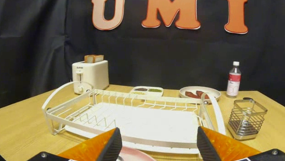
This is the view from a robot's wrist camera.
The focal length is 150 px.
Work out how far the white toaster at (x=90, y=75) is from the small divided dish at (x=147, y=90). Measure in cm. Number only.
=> 28.4
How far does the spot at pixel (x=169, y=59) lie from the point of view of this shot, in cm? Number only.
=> 82.9
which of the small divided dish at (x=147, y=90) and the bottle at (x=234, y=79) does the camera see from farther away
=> small divided dish
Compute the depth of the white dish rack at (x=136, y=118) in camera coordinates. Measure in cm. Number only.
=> 45.1
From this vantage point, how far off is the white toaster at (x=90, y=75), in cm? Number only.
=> 63.5
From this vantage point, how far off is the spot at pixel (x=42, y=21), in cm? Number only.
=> 78.9
